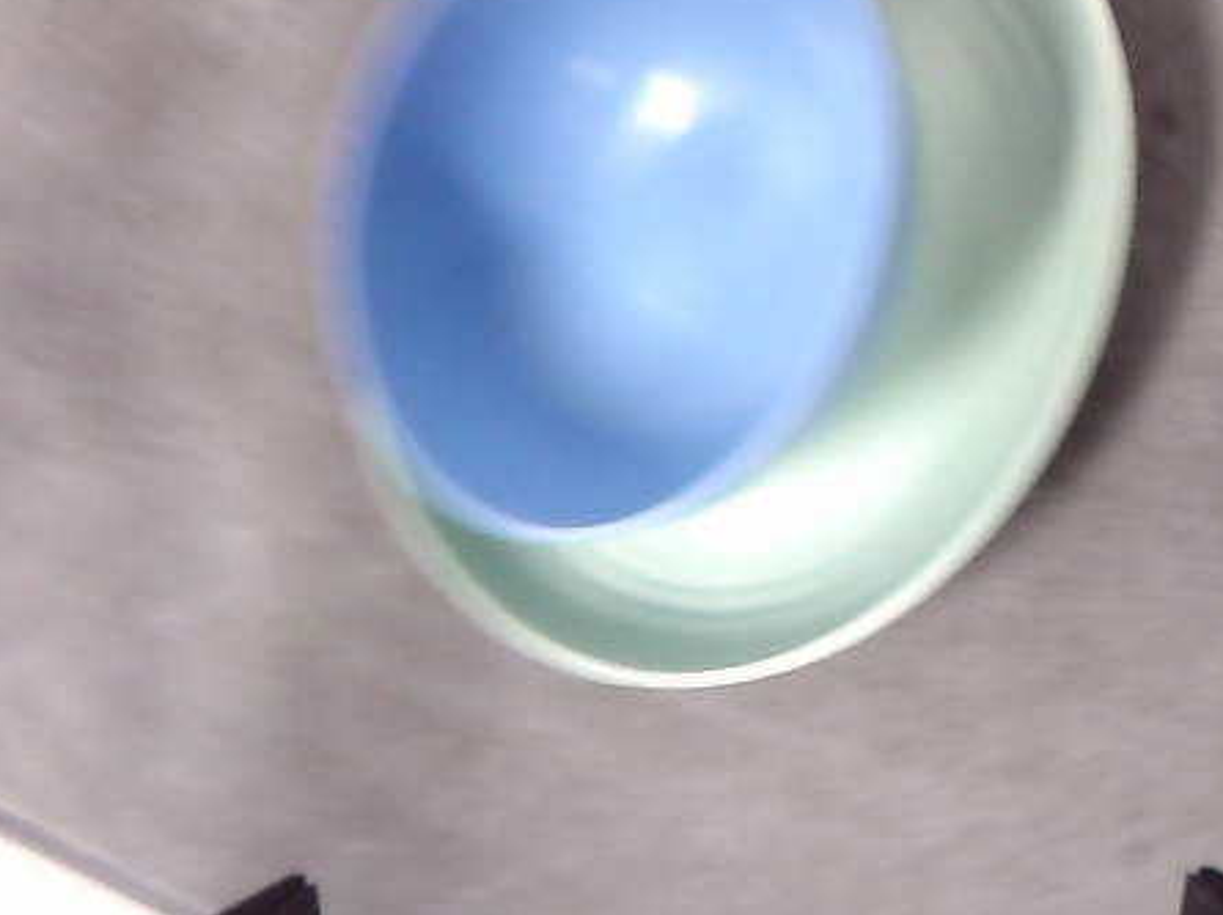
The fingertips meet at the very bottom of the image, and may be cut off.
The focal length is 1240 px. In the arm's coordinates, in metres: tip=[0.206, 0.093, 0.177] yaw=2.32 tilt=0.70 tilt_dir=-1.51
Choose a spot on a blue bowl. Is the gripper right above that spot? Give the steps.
Blue bowl: at (619, 199)
Where the gripper would land: (1158, 800)
Error right in the image ≈ -0.129 m
Error up in the image ≈ 0.145 m
Image right, in the arm's axes = (cos(yaw), sin(yaw)) = (cos(2.32), sin(2.32)) = (-0.681, 0.732)
Image up, in the arm's axes = (-sin(yaw), cos(yaw)) = (-0.732, -0.681)
Move = error right · image right + error up · image up = -0.129 · (-0.681, 0.732) + 0.145 · (-0.732, -0.681) = (-0.018, -0.193) m
New position = tip + move = (0.206, 0.093) + (-0.018, -0.193) = (0.188, -0.100) m
Length of the move = √((-0.018)² + (-0.193)²) = 0.194 m
Lined up (within 0.02 m)? 0.194 ≥ 0.02, so no
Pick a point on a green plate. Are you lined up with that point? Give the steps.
Green plate: at (790, 570)
Where the gripper would land: (1158, 800)
Error right in the image ≈ -0.081 m
Error up in the image ≈ 0.048 m
Image right, in the arm's axes = (cos(yaw), sin(yaw)) = (cos(2.32), sin(2.32)) = (-0.681, 0.732)
Image up, in the arm's axes = (-sin(yaw), cos(yaw)) = (-0.732, -0.681)
Move = error right · image right + error up · image up = -0.081 · (-0.681, 0.732) + 0.048 · (-0.732, -0.681) = (0.020, -0.092) m
New position = tip + move = (0.206, 0.093) + (0.020, -0.092) = (0.226, 0.001) m
Length of the move = √(0.020² + (-0.092)²) = 0.094 m
Lined up (within 0.02 m)? 0.094 ≥ 0.02, so no
